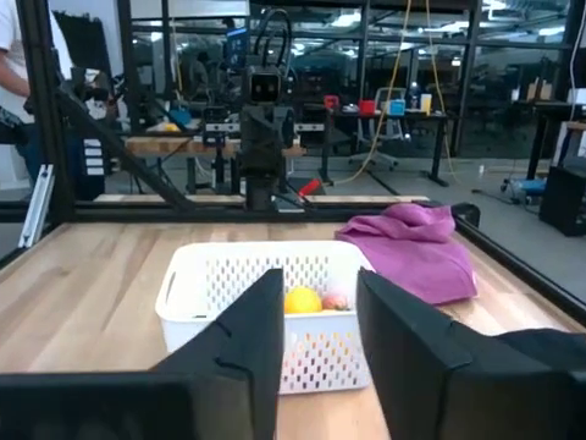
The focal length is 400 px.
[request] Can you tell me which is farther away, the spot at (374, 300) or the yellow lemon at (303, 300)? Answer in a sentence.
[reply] That's the yellow lemon at (303, 300).
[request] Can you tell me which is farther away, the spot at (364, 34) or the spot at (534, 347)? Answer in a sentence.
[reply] That's the spot at (364, 34).
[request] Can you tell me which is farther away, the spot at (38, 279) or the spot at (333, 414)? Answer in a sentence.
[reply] That's the spot at (38, 279).
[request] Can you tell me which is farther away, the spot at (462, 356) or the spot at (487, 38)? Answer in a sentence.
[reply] That's the spot at (487, 38).
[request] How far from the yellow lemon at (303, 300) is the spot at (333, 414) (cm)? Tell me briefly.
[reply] Close to 11.0 cm.
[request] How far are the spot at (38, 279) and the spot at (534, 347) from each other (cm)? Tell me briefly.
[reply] Somewhere around 59.3 cm.
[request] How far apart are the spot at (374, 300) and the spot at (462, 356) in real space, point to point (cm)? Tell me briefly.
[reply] ~3.2 cm
